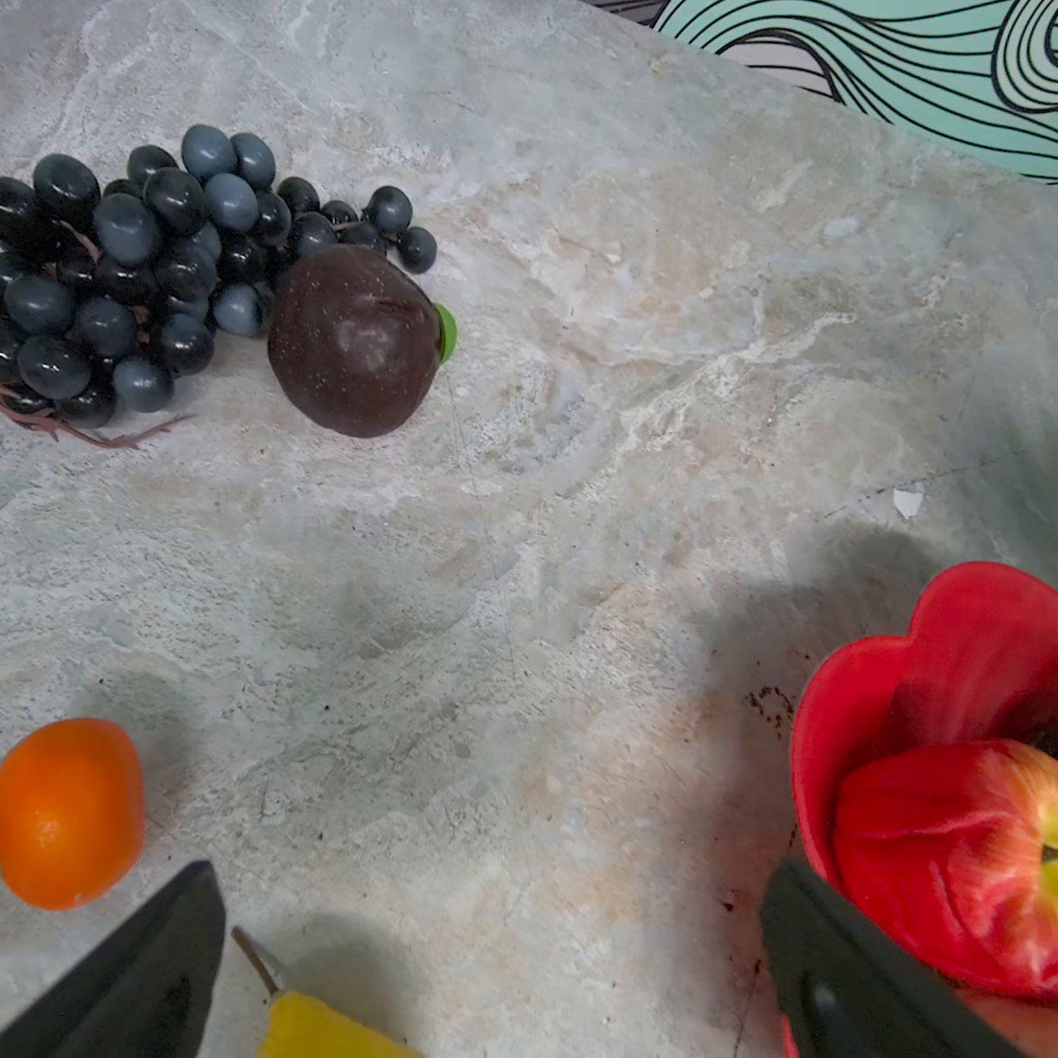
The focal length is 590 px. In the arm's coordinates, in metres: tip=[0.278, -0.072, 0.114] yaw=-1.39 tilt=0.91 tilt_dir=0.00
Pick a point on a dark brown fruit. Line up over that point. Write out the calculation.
Dark brown fruit: at (355, 328)
Spot straight below the gripper: (412, 859)
Gap right in the image ≈ -0.032 m
Gap up in the image ≈ 0.148 m
Image right, in the arm's axes = (cos(yaw), sin(yaw)) = (cos(-1.39), sin(-1.39)) = (0.180, -0.984)
Image up, in the arm's axes = (-sin(yaw), cos(yaw)) = (0.984, 0.180)
Move = gap right * image right + gap up * image up = -0.032 * (0.180, -0.984) + 0.148 * (0.984, 0.180) = (0.140, 0.058) m
Target = tip + move = (0.278, -0.072) + (0.140, 0.058) = (0.418, -0.014) m
Length of the move = sqrt(0.140^2 + 0.058^2) = 0.152 m
Lined up before moving (within 0.02 m)? 0.152 >= 0.02, so no
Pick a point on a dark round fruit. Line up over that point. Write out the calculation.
Dark round fruit: at (55, 368)
Spot straight below the gripper: (412, 859)
Gap right in the image ≈ -0.120 m
Gap up in the image ≈ 0.131 m
Image right, in the arm's axes = (cos(yaw), sin(yaw)) = (cos(-1.39), sin(-1.39)) = (0.180, -0.984)
Image up, in the arm's axes = (-sin(yaw), cos(yaw)) = (0.984, 0.180)
Move = gap right * image right + gap up * image up = -0.120 * (0.180, -0.984) + 0.131 * (0.984, 0.180) = (0.107, 0.142) m
Target = tip + move = (0.278, -0.072) + (0.107, 0.142) = (0.385, 0.070) m
Length of the move = sqrt(0.107^2 + 0.142^2) = 0.178 m
Lined up before moving (within 0.02 m)? 0.178 >= 0.02, so no
